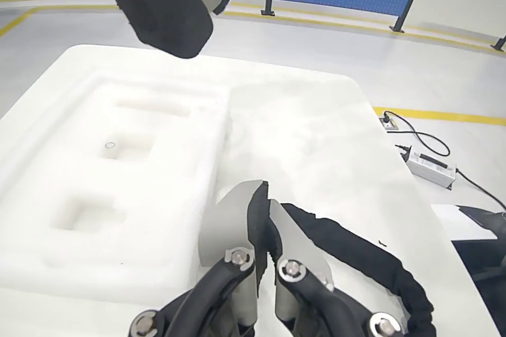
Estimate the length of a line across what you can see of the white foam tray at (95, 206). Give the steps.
Real size ≈ 19.7 cm
Edges: (1, 164), (205, 205)
Size in the image = √((205 − 1)² + (205 − 164)²) = 208 px
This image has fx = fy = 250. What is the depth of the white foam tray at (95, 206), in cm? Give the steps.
Depth = focal length × real size ÷ size in the image = 250 × 19.7 ÷ 208 = 23.7 cm
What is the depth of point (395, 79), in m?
1.942
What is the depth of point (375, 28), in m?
2.654
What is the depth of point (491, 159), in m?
1.469
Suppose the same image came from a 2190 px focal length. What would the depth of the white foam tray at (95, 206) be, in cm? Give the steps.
Depth = focal length × real size ÷ size in the image = 2190 × 19.7 ÷ 208 = 207.4 cm
